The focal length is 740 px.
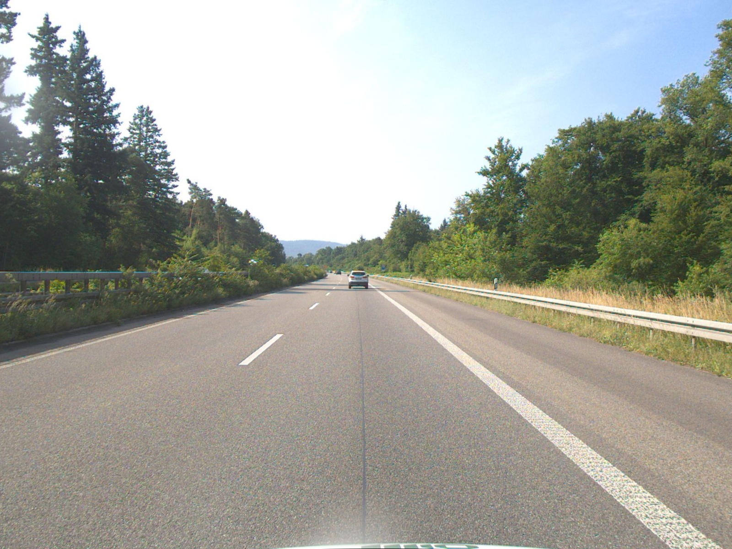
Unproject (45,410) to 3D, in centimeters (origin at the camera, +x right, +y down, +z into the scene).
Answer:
(-357, 145, 832)

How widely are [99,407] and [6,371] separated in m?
3.95

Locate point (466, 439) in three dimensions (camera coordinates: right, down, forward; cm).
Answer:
(95, 150, 701)

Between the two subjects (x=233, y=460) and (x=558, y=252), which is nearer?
(x=233, y=460)

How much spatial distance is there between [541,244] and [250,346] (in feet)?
192

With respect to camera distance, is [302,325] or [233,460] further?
[302,325]

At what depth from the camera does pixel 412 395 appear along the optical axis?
938cm

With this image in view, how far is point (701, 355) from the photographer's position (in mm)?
12889

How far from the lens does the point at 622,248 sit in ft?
162

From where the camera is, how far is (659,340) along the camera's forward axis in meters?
14.2

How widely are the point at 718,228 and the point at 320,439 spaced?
4831 cm

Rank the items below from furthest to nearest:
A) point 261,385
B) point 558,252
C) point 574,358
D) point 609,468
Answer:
point 558,252
point 574,358
point 261,385
point 609,468

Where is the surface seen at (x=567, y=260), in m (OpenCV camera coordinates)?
(20.07, -1.37, 73.01)

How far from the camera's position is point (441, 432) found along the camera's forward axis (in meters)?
7.33

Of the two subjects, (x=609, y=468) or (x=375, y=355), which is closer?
(x=609, y=468)

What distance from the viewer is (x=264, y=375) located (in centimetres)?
1122

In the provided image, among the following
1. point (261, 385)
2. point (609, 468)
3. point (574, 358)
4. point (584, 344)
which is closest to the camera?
point (609, 468)

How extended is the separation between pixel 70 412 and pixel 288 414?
7.70 feet

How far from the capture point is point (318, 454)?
21.2 ft

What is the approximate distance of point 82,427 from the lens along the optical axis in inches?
291

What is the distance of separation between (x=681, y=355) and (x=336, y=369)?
20.7 ft

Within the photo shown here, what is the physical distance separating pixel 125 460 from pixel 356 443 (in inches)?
78.2

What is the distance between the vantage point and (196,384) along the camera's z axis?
1016 cm
